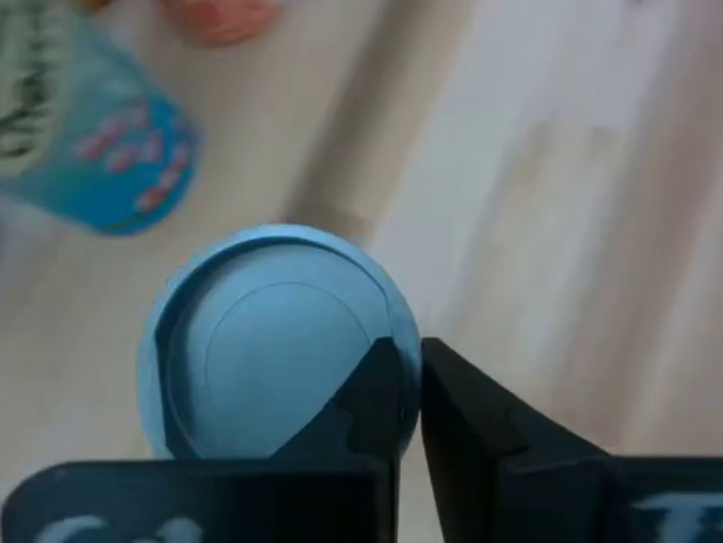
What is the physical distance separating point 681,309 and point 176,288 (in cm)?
18.8

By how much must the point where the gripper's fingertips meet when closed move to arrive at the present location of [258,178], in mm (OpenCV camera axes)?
(-51, -57, 82)

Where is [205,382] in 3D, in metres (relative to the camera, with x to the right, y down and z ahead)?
(-0.034, 0.024, 0.105)

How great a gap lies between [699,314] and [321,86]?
17.4 cm

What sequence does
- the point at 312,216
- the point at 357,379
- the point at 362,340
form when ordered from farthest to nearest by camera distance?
1. the point at 312,216
2. the point at 362,340
3. the point at 357,379

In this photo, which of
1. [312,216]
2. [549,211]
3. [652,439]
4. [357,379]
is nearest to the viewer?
[357,379]

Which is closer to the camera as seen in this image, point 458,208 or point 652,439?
point 652,439

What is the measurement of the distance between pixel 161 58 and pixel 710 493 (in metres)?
0.239

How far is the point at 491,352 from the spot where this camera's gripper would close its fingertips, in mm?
103

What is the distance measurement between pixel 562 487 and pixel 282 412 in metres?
0.071

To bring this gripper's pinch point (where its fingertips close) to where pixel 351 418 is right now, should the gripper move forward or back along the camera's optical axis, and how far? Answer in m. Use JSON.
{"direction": "back", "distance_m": 0.041}

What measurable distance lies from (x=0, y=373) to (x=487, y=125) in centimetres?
23.3

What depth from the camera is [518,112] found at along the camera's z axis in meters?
0.222

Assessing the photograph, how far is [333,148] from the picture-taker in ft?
0.780

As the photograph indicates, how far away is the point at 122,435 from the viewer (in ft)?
0.591

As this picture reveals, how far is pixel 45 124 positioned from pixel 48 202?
0.107ft

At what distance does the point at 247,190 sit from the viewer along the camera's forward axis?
19.2 centimetres

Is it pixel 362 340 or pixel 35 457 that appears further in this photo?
pixel 35 457

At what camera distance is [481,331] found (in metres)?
0.205

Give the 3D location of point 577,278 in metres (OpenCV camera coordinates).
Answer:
(0.089, 0.003, 0.201)

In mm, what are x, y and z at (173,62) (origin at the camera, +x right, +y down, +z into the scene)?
(-82, -91, 212)

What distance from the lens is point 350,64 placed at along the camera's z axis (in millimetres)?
195

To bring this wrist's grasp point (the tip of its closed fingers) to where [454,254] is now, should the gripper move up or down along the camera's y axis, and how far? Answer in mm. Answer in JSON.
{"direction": "up", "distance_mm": 28}

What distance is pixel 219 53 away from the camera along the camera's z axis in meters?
0.208

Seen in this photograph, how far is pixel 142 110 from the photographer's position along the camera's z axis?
0.548 ft

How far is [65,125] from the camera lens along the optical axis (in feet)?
0.461
